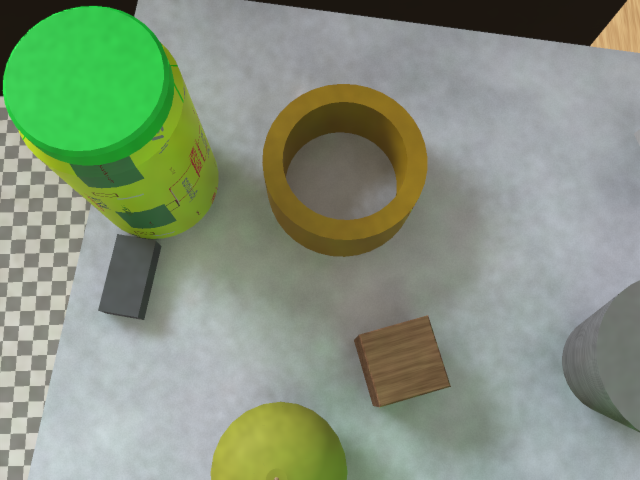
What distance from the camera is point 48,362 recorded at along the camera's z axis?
0.405 meters

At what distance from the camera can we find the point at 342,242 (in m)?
0.384

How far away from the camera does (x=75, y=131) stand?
0.282m

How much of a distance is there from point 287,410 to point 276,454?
28 mm

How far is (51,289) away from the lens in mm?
416

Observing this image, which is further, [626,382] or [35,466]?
[35,466]

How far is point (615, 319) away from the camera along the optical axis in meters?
0.336

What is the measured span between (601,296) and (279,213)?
0.219 metres

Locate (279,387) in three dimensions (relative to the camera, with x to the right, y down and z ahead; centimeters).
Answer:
(-2.6, 9.3, 40.3)

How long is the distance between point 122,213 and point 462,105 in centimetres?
24.4

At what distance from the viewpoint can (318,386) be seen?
404 millimetres

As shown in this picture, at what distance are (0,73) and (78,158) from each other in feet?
2.826

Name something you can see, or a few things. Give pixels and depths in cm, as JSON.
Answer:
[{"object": "block", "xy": [130, 277], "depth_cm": 40.2}]

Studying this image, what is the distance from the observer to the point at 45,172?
43.4cm

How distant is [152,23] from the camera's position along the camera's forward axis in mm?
461

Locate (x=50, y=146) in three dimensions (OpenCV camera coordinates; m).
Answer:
(-0.118, -0.041, 0.280)

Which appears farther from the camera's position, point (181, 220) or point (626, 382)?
point (181, 220)
